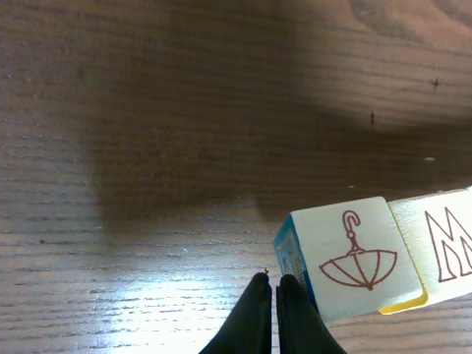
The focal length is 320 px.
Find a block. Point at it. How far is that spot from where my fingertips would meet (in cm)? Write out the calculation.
Where the fingertips would meet: pixel (273, 290), depth: about 9.5 cm
Block: pixel (340, 250), depth: about 8.8 cm
Forward = object depth - fingertip depth = 8.8 - 9.5 = -0.7 cm
Right of the fingertips: about 1.9 cm
Down from the fingertips: about -1.4 cm
Distance = sqrt(forward^2 + right^2 + down^2) = sqrt((-0.7)^2 + 1.9^2 + (-1.4)^2) = 2.5 cm
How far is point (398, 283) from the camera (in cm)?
8.7
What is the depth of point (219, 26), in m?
0.118
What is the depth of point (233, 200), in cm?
12.6
